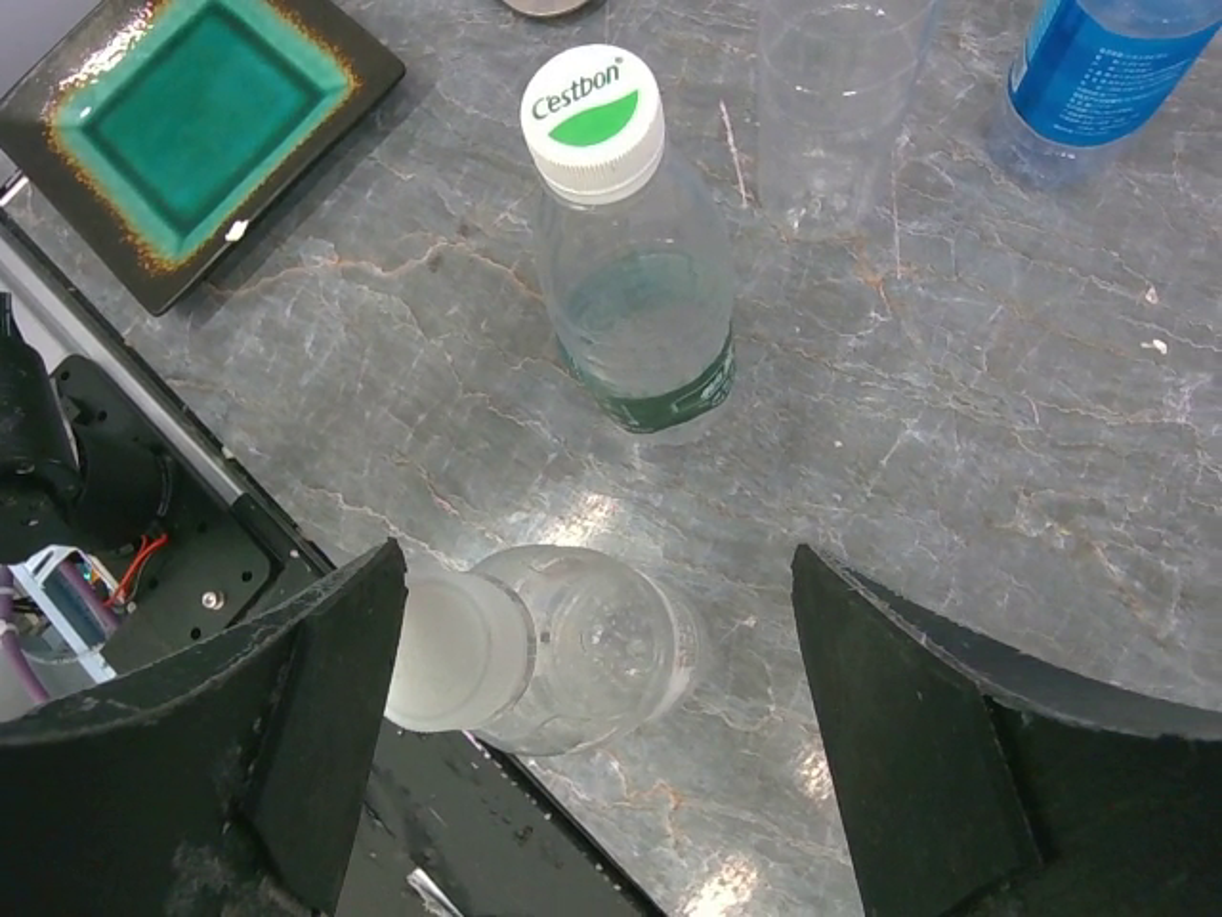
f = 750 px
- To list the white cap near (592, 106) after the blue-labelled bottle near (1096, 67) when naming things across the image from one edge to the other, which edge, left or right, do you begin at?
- right
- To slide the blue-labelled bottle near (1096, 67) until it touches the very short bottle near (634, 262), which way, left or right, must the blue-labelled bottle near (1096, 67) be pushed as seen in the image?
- left
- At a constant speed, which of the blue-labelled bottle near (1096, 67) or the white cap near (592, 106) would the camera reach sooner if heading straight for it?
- the white cap
